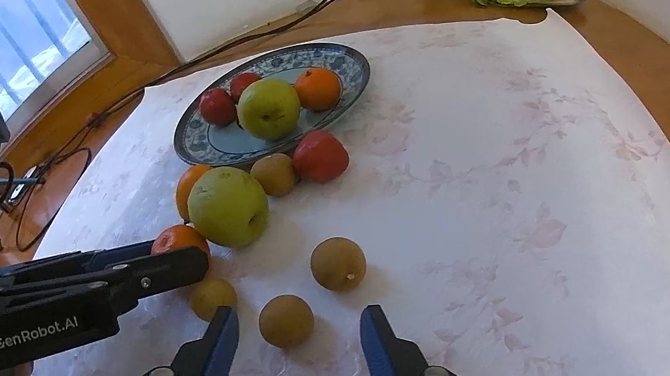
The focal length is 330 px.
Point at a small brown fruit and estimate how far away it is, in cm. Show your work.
Position in the image: (286, 320)
Edge pixels: (261, 334), (310, 309)
Apparent size = sqrt((310 - 261)^2 + (334 - 309)^2) = 55 px
True size ≈ 2.4 cm
Depth = focal length * true size / apparent size = 330 * 2.4 / 55 = 14.4 cm
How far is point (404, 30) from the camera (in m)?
0.29
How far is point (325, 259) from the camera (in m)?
0.14
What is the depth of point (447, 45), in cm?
24.9
